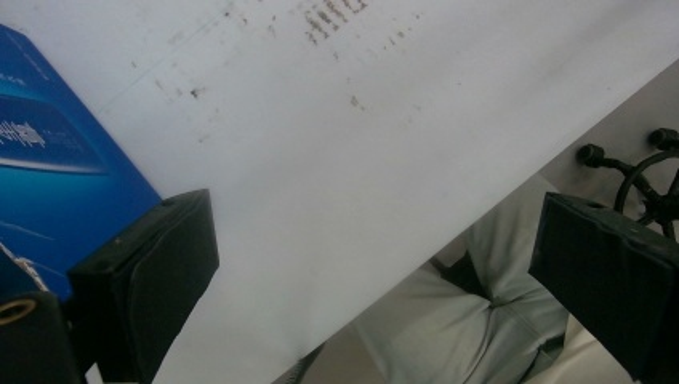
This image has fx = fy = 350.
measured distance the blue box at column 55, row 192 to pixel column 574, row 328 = 0.531 m.
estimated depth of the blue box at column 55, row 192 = 0.202 m.
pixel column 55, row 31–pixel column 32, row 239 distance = 0.233 m.
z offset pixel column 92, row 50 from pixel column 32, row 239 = 0.136 m.
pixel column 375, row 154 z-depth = 0.326 m.
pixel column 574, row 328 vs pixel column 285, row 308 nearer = Pixel column 285, row 308.
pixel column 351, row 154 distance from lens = 0.325 m.
